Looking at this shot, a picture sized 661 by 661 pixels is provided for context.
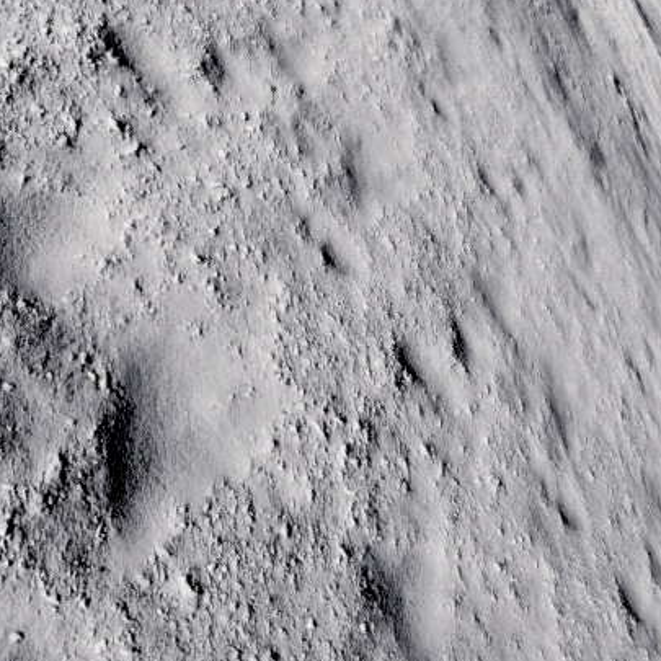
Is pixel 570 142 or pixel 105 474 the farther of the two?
pixel 570 142

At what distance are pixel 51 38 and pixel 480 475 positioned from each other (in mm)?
5752

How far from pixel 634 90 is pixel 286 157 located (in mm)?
17614

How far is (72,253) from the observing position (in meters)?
3.54

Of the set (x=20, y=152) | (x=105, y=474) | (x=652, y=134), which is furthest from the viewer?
(x=652, y=134)

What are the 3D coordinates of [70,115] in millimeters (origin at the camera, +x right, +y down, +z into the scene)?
(-2072, -1721, 3867)

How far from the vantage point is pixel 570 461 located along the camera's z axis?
7.09 m

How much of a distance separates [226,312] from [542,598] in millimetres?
4347

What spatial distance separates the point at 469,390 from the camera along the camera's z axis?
6120 mm

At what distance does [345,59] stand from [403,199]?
2.11 metres

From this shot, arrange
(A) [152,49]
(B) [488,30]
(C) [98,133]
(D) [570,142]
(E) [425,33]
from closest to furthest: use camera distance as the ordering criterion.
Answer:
(C) [98,133], (A) [152,49], (E) [425,33], (B) [488,30], (D) [570,142]

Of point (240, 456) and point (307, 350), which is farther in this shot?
point (307, 350)

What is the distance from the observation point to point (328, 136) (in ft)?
19.8

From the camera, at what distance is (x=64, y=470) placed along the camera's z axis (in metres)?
3.06

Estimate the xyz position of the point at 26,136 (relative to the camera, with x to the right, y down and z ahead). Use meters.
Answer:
(-2.25, -1.44, 3.58)

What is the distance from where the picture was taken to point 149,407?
3573 millimetres

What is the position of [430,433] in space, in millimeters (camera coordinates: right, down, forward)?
(964, 1003, 5424)

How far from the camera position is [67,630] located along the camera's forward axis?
2.82 m

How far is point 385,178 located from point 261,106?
73.8 inches

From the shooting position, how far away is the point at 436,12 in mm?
9273

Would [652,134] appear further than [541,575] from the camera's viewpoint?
Yes

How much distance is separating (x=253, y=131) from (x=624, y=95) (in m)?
16.1

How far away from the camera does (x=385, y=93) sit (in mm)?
7198
